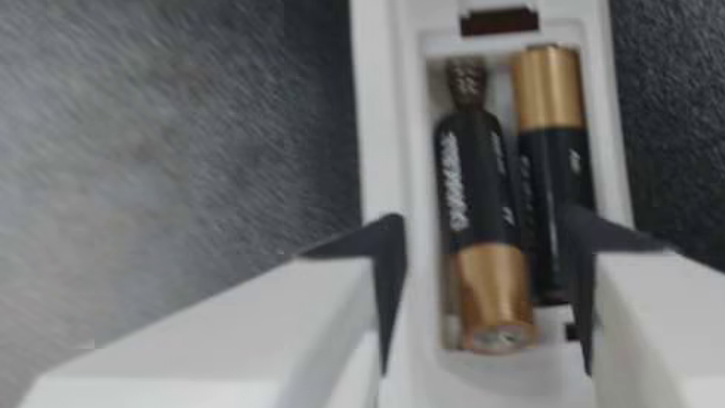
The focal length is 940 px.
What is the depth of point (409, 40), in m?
0.181
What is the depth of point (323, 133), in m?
0.206
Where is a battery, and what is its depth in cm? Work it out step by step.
Pixel: (548, 71)
Endpoints: (522, 177), (589, 171)
Span in the image = sqrt((589 - 522)^2 + (177 - 171)^2) = 67 px
Physical span ≈ 1.3 cm
Distance = focal length * physical span / span in the image = 940 * 1.3 / 67 = 18.2 cm
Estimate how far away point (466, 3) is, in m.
0.182
